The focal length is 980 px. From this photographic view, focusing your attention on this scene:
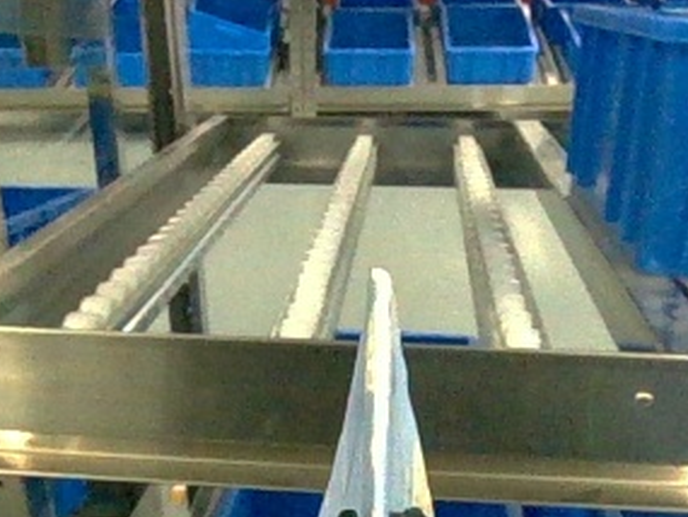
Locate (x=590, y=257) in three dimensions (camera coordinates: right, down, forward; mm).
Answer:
(193, 0, 780)

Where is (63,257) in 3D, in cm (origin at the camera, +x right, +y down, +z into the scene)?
(-22.9, -0.1, 79.1)

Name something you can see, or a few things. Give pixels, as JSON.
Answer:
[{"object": "gift bag", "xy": [377, 426]}]

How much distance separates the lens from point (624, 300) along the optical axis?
686mm

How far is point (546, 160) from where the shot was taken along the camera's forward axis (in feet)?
3.686

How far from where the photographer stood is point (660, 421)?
57.3cm

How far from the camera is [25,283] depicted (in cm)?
72.0

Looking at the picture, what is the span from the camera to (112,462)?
0.612 metres

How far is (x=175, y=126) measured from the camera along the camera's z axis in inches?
48.16

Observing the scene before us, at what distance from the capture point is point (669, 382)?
56.2cm

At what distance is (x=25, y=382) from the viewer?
1.943 ft
